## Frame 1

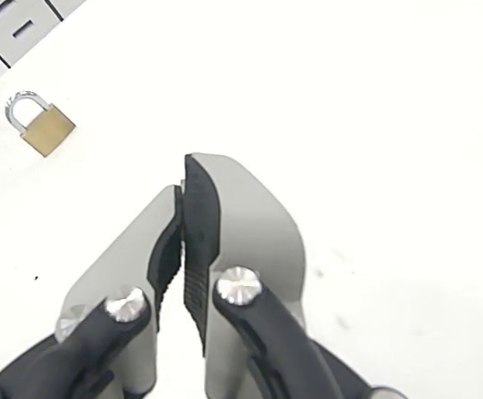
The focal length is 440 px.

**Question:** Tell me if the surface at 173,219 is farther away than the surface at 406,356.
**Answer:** no

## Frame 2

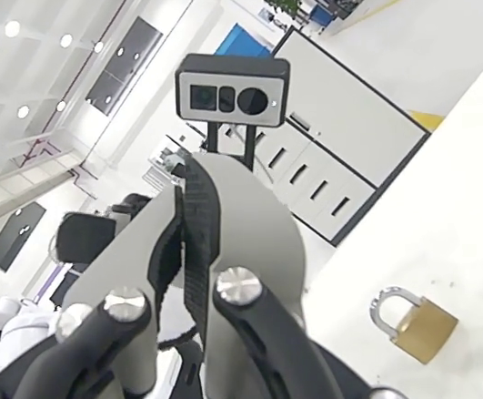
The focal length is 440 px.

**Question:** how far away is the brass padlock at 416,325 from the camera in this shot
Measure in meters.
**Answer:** roughly 0.368 m

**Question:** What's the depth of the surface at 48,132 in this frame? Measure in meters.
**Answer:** roughly 6.839 m

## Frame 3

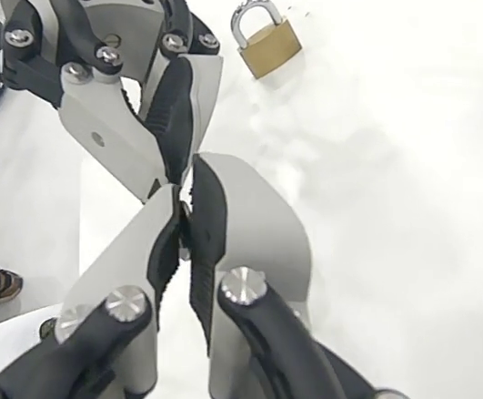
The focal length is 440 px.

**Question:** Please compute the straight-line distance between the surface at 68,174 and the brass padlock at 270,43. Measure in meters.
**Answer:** roughly 1.487 m

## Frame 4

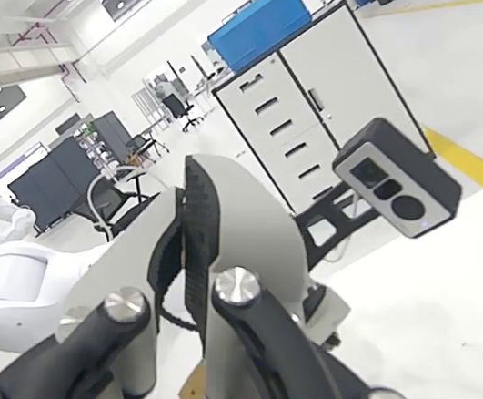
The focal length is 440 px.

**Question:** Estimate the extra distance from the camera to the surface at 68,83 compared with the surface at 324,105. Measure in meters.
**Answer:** roughly 4.156 m

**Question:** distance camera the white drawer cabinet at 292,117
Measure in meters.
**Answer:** roughly 2.183 m

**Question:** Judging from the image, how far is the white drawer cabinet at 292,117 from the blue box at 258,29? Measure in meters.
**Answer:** roughly 0.481 m

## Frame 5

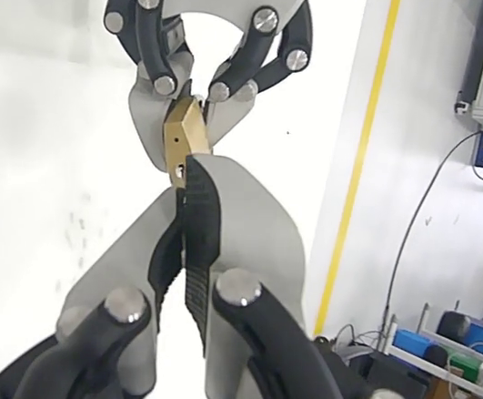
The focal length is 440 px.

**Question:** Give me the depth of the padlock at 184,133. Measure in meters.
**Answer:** roughly 0.172 m

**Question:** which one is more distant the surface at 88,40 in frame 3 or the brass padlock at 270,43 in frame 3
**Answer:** the brass padlock at 270,43 in frame 3

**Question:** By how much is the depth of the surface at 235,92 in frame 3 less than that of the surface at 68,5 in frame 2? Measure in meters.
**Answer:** 5.409 m

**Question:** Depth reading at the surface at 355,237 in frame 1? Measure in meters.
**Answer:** roughly 0.229 m

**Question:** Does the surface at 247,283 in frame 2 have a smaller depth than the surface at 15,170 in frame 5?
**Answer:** yes

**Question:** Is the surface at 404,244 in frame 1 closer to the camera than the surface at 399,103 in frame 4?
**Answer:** yes

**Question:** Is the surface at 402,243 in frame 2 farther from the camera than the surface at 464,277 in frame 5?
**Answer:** no

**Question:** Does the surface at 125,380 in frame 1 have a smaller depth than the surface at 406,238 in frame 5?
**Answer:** yes

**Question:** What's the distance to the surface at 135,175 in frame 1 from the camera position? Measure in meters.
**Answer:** roughly 0.332 m

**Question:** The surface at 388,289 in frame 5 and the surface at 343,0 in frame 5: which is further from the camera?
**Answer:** the surface at 388,289 in frame 5

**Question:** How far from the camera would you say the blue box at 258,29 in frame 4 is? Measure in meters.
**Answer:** roughly 1.870 m

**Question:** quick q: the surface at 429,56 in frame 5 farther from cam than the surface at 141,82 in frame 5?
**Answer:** yes

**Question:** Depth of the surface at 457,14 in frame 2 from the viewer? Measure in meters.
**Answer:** roughly 3.413 m

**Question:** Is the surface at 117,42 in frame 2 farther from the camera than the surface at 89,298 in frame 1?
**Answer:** yes

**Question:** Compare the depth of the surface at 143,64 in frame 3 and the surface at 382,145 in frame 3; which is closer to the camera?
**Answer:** the surface at 143,64 in frame 3

